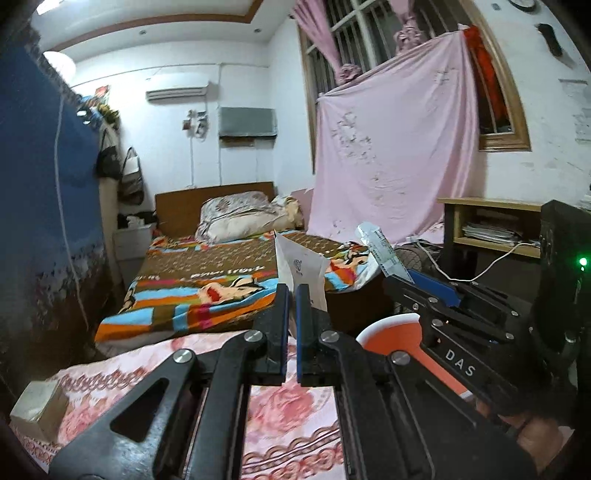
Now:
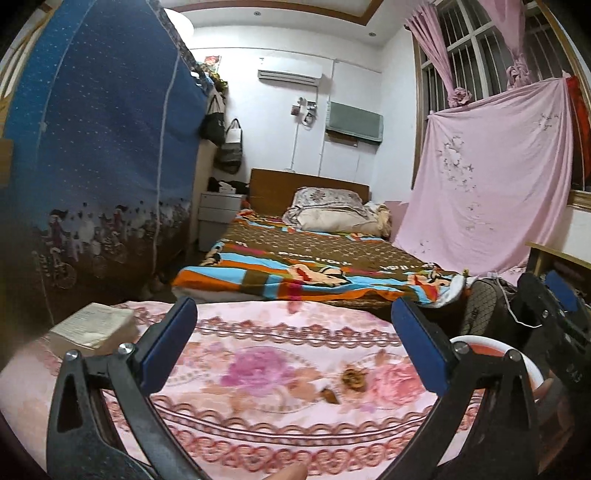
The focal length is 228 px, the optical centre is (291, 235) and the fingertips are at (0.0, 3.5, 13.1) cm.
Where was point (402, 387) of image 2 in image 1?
[290, 410]
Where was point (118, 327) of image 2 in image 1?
[49, 399]
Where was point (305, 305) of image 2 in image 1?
[188, 340]
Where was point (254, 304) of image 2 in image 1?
[147, 348]
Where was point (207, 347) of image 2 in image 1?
[112, 402]
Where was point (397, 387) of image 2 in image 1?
[284, 411]
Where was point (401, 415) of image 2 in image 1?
[287, 443]
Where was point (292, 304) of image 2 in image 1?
[176, 342]
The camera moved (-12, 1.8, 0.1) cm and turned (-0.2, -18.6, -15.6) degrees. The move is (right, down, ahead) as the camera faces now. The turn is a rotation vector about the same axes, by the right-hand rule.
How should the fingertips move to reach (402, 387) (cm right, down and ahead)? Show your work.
Same point in image 1: (290, 410)
Lens distortion: too large to triangulate
Depth by eye ≈ 19.7 cm
Right of the camera ≈ 12.9 cm
Down from the camera ≈ 17.7 cm
From the fingertips = (right, down, depth) − fingertips = (12.9, 17.7, 19.7) − (0.0, 3.5, 13.1) = (12.9, 14.2, 6.6) cm
Between the fingers? no
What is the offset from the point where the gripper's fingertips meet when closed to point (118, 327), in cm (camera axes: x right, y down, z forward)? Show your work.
Same point in image 1: (49, 399)
Lens distortion: too large to triangulate
Depth by eye ≈ 20.9 cm
Right of the camera ≈ -22.0 cm
Down from the camera ≈ 11.7 cm
From the fingertips = (right, down, depth) − fingertips = (-22.0, 11.7, 20.9) − (0.0, 3.5, 13.1) = (-22.0, 8.2, 7.8) cm
Between the fingers? no
